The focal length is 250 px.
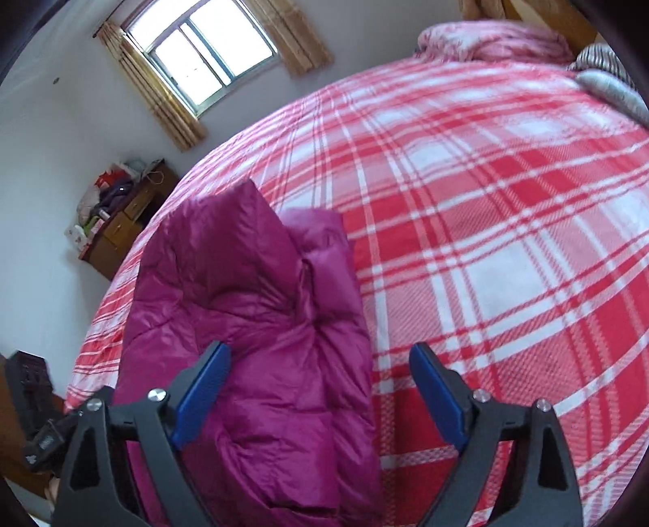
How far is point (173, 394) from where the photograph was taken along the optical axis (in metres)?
0.069

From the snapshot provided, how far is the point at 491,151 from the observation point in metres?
0.212

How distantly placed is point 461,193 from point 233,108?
91.19 inches

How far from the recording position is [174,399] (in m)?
0.067

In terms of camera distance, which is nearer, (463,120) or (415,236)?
(415,236)

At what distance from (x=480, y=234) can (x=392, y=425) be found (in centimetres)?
14.7

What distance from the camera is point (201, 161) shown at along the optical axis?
1.267 meters

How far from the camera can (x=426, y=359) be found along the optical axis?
93mm

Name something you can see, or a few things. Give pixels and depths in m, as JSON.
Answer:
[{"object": "plaid bed", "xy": [487, 203], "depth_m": 0.173}]

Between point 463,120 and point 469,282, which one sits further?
point 463,120

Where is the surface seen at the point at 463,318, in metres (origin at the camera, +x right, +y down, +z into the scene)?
(0.087, 0.025, 0.129)

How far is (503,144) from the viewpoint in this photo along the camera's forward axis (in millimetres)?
209

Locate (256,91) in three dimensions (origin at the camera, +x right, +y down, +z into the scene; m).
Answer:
(-0.525, -1.601, 1.681)

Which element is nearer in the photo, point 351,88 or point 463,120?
point 463,120

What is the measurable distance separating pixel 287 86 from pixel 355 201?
6.847 feet

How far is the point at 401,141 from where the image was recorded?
11.89 inches

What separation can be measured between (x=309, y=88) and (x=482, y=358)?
2.245 m

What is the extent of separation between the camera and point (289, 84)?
163.3 centimetres
